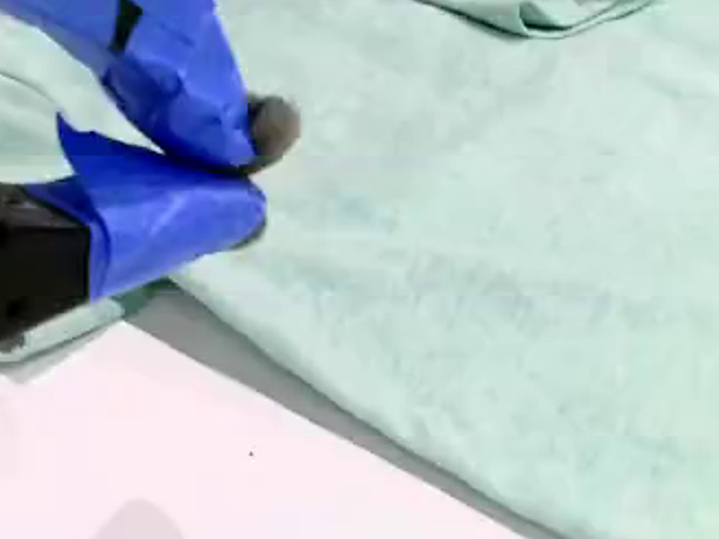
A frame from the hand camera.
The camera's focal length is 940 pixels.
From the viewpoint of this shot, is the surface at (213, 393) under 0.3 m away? yes
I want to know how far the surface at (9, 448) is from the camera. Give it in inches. The camera is 5.7 in from the surface at (9, 448).
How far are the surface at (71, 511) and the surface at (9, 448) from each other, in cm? Straight line: 1.7 cm.
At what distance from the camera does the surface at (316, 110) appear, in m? About 0.208 m from the camera.
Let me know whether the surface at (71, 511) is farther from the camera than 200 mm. no
